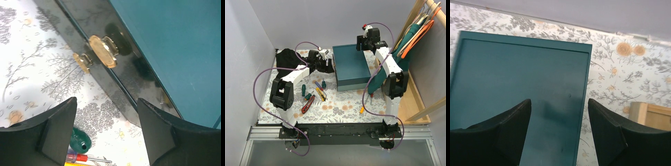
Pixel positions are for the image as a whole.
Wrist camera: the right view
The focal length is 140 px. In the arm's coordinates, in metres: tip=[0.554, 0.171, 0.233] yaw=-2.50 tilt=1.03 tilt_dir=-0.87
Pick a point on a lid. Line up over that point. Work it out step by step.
Lid: at (519, 83)
Going straight down, the gripper lands at: (563, 103)
Error right in the image ≈ -0.071 m
Error up in the image ≈ 0.032 m
Image right, in the arm's axes = (cos(yaw), sin(yaw)) = (cos(-2.50), sin(-2.50)) = (-0.801, -0.598)
Image up, in the arm's axes = (-sin(yaw), cos(yaw)) = (0.598, -0.801)
Move = error right * image right + error up * image up = -0.071 * (-0.801, -0.598) + 0.032 * (0.598, -0.801) = (0.076, 0.017) m
Target = tip + move = (0.554, 0.171) + (0.076, 0.017) = (0.630, 0.188) m
Length of the move = sqrt(0.076^2 + 0.017^2) = 0.078 m
Lined up to begin with (within 0.02 m)? 0.078 >= 0.02, so no
